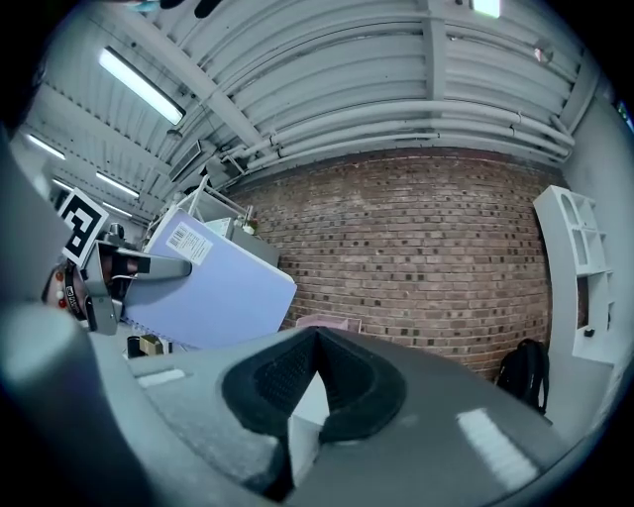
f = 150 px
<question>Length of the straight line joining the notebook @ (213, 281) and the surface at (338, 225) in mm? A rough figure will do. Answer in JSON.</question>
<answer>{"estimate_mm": 1068}</answer>
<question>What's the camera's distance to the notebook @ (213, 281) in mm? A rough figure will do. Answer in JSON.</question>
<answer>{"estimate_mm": 198}</answer>
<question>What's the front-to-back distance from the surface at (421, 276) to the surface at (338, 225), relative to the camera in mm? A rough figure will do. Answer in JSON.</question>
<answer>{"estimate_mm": 328}</answer>
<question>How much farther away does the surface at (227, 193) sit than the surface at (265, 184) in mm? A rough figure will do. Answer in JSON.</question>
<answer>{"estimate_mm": 364}</answer>
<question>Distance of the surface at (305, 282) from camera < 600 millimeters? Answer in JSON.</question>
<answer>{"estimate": false}</answer>
